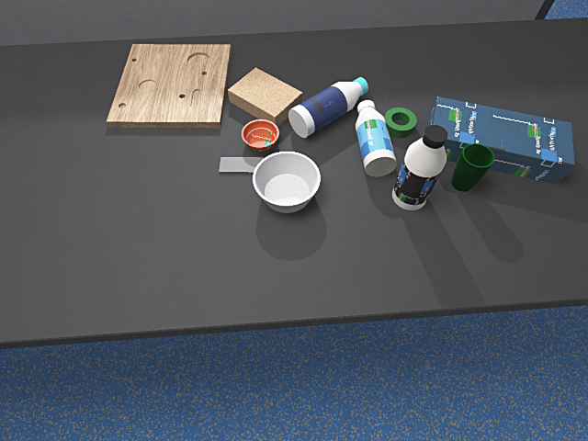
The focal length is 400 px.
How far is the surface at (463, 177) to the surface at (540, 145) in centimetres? 14.1 centimetres
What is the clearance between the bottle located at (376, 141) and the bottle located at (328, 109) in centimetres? 0.8 centimetres
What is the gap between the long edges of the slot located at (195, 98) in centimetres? 1.2 centimetres
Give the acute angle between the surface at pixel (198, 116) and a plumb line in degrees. 90°
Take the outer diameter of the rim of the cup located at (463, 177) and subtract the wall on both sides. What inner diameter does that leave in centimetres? 4.3 centimetres
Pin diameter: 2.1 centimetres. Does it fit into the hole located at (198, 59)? Yes
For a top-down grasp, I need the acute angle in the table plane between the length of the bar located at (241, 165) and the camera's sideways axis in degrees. 1°
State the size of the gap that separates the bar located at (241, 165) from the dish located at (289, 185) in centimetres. 1.6 centimetres
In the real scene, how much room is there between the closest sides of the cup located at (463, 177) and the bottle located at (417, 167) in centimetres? 4.2 centimetres
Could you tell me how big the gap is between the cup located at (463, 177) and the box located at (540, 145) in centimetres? 1.9 centimetres
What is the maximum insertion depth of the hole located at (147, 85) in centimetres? 0.3 centimetres
